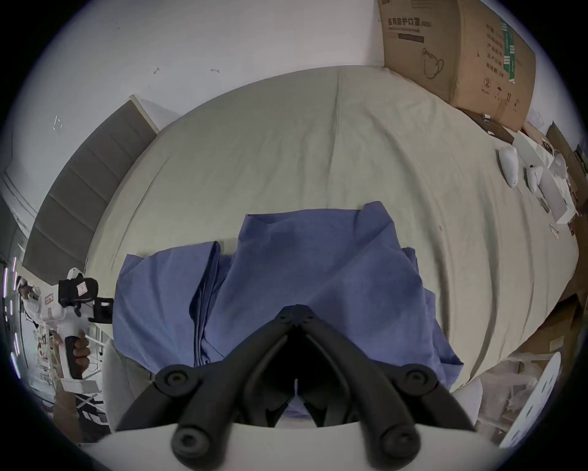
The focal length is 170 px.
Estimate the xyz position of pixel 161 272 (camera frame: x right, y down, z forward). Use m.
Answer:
(-0.211, 0.059, 0.222)

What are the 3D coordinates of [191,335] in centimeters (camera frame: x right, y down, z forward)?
(-12.8, 12.4, 17.1)

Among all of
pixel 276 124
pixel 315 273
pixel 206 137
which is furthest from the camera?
pixel 206 137

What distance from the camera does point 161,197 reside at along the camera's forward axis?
0.32 metres

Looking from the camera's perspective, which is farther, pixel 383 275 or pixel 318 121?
pixel 318 121

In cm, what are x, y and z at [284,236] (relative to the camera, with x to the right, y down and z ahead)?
(-1.1, 0.1, 19.4)

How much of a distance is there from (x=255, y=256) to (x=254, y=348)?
0.442ft

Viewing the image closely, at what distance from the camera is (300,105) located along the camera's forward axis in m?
0.35

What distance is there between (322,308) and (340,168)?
177mm

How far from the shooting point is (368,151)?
226 millimetres

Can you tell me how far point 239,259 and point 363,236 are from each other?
0.14 meters

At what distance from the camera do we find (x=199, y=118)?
0.56 m

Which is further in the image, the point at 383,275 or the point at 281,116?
the point at 281,116

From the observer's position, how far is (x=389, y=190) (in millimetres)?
189

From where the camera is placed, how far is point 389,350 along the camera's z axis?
0.12 metres

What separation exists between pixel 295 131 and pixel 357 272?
0.901 feet

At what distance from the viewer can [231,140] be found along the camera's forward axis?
34.1 cm

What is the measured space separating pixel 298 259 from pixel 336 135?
0.22 m

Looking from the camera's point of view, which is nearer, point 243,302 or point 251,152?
point 243,302

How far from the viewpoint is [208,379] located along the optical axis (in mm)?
42

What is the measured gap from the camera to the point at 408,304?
131mm

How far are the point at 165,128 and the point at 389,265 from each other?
1.33 meters

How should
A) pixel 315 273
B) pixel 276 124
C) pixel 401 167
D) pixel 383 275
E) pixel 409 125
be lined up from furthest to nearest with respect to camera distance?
pixel 276 124
pixel 409 125
pixel 401 167
pixel 315 273
pixel 383 275
